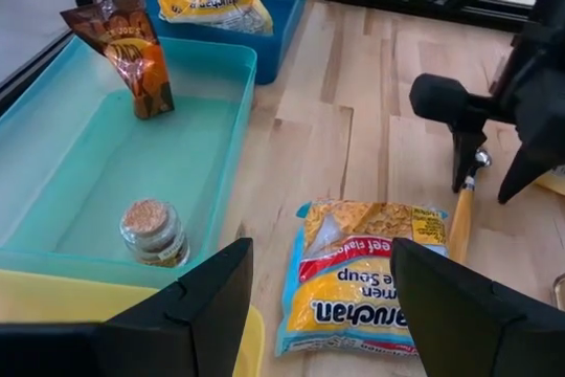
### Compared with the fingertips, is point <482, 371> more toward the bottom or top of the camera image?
bottom

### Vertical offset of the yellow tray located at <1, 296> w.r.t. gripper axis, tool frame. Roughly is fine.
down: 8 centimetres

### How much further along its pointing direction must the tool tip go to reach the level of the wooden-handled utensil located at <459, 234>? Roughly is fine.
18 centimetres

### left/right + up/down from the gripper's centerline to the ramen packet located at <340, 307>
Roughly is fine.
right: 2 centimetres / down: 9 centimetres

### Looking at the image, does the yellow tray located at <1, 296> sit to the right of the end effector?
no

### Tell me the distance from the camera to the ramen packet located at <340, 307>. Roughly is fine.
22 centimetres

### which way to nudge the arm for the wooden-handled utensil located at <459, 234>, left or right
right

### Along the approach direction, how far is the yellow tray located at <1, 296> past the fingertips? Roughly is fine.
7 centimetres

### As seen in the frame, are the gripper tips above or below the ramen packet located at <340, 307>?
above

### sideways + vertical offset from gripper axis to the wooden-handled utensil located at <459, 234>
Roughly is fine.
right: 14 centimetres / down: 9 centimetres

